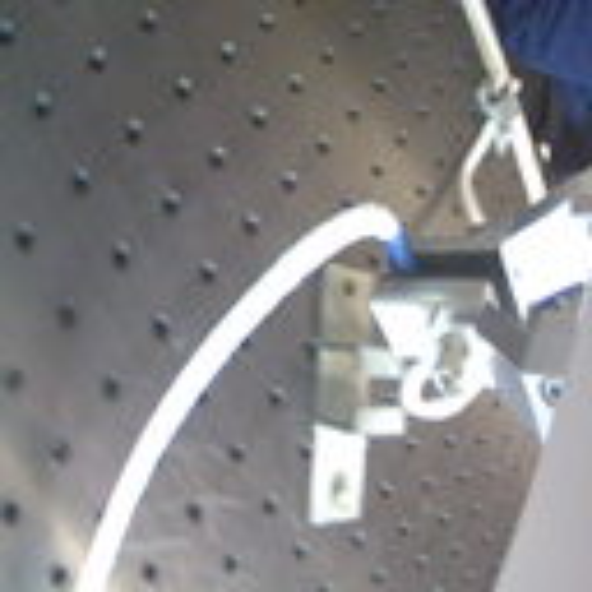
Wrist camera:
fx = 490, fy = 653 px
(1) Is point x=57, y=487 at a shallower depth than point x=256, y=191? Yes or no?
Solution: yes
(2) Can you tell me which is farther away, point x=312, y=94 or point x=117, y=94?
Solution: point x=312, y=94
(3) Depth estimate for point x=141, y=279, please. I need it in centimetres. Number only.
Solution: 16.3
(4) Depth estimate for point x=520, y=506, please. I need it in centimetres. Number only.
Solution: 31.0
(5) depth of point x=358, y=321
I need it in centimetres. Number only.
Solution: 21.8
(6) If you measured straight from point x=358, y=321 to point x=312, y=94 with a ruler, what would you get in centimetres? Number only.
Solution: 7.9
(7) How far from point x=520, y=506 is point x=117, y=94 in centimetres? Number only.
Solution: 31.7
